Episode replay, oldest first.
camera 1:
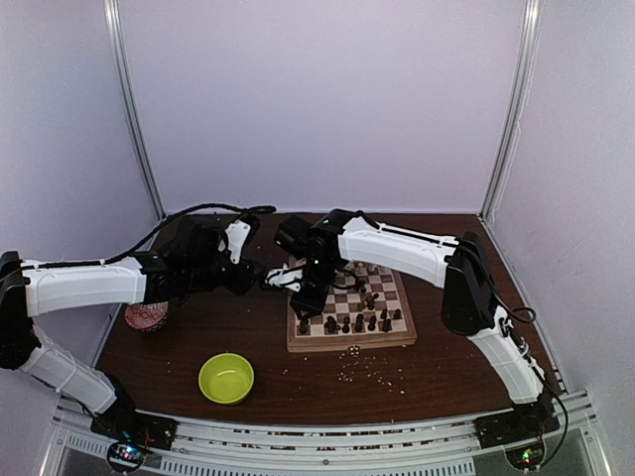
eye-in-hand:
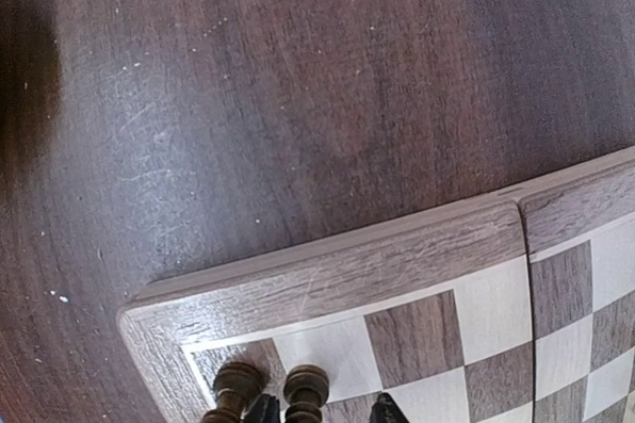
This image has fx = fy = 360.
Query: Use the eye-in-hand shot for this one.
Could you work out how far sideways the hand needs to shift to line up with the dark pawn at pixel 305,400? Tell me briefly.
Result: Just about 6mm left.
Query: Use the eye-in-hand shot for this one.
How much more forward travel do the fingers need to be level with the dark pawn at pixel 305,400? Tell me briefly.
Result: 7mm.
